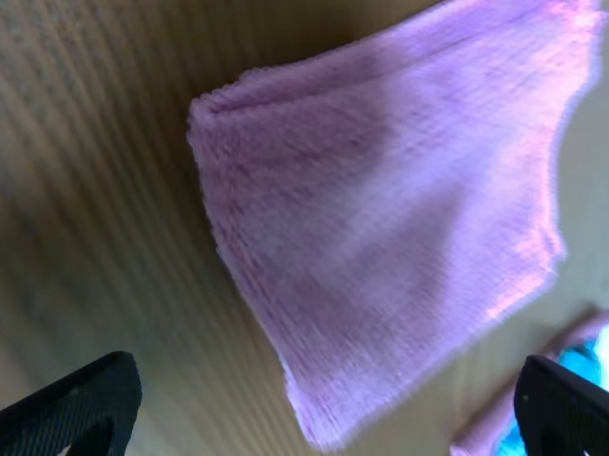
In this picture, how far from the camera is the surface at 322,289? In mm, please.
128 millimetres.
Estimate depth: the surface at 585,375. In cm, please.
40.7 centimetres.
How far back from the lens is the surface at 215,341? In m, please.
0.137 metres.
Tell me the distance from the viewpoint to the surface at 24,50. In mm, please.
78 millimetres.
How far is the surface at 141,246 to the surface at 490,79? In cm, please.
11.3 centimetres.
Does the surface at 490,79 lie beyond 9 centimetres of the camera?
Yes.
